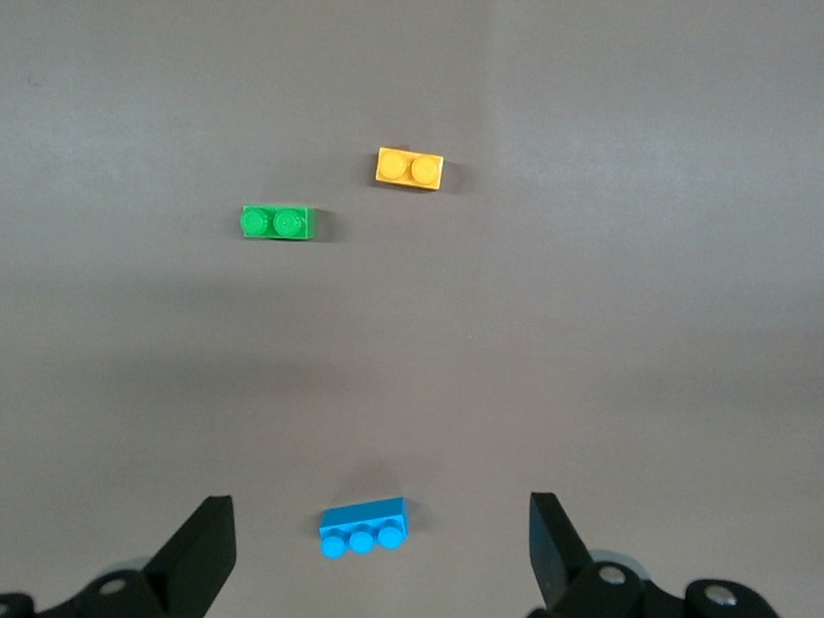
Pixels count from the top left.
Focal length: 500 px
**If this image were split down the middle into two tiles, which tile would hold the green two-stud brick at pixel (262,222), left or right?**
left

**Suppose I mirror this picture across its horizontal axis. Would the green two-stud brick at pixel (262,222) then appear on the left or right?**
left

